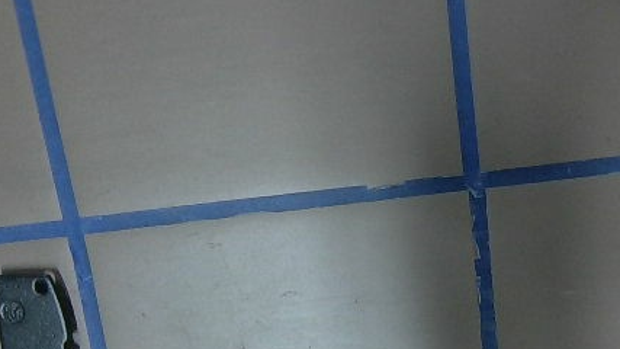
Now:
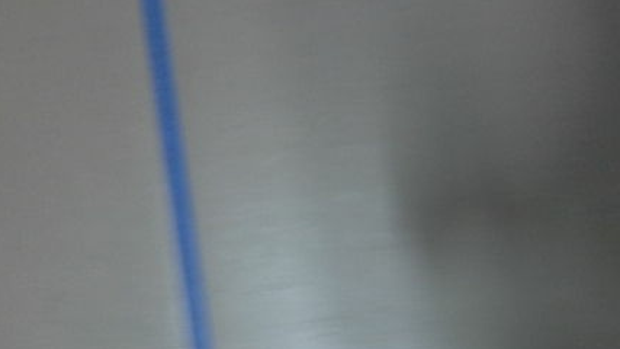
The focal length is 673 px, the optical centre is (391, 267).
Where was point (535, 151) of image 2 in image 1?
[320, 20]
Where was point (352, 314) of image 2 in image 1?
[187, 155]
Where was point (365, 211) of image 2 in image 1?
[192, 70]
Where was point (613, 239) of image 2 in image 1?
[383, 89]
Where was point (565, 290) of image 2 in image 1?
[350, 130]
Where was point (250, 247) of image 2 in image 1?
[101, 102]
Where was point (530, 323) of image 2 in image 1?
[326, 158]
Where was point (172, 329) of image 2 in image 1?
[41, 172]
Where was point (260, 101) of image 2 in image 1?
out of view
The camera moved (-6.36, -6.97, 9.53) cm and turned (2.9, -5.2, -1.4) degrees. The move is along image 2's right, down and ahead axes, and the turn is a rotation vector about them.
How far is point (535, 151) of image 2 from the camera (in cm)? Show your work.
In image 1: (320, 20)
Lens distortion: small
Without the rotation = (320, 20) rotated by (-2.9, 5.2, 1.4) degrees = (388, 58)
Shift in x = 388 - 535 = -147 px
Pixels from centre = 388 - 391 = -3 px
Depth = (focal length × move right - pixels from centre × move ahead) / shift = (673 × (-6.36) - (-3) × 9.53) / (-147) = (-4280.28 - (-28.59)) / (-147) = -4251.69 / (-147) = 28.9 cm
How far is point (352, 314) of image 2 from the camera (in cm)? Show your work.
In image 1: (187, 155)
Lens distortion: small
Without the rotation = (187, 155) rotated by (-2.9, 5.2, 1.4) degrees = (256, 188)
Shift in y = 188 - 314 = -126 px
Pixels from centre = 188 - 267 = -79 px
Depth = (focal length × move down - pixels from centre × move ahead) / shift = (673 × (-6.97) - (-79) × 9.53) / (-126) = (-4690.81 - (-752.87)) / (-126) = -3937.94 / (-126) = 31.3 cm
